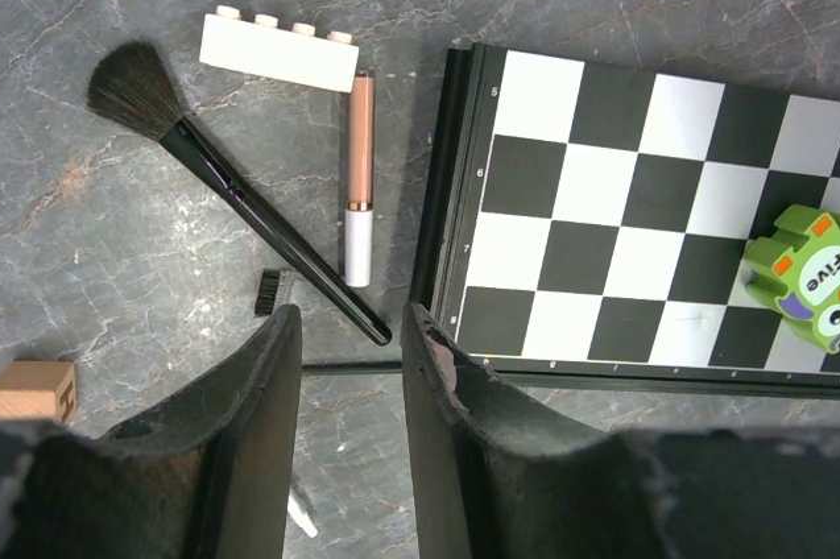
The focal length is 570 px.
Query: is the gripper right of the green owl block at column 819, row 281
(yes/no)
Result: no
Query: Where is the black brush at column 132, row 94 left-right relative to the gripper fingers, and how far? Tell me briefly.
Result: Just about 9.4 cm left.
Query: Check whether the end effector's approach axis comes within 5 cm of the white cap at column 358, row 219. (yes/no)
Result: no
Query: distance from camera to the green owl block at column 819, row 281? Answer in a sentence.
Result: The green owl block at column 819, row 281 sits about 27.3 cm away.
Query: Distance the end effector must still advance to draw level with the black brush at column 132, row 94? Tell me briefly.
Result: 12.6 cm.
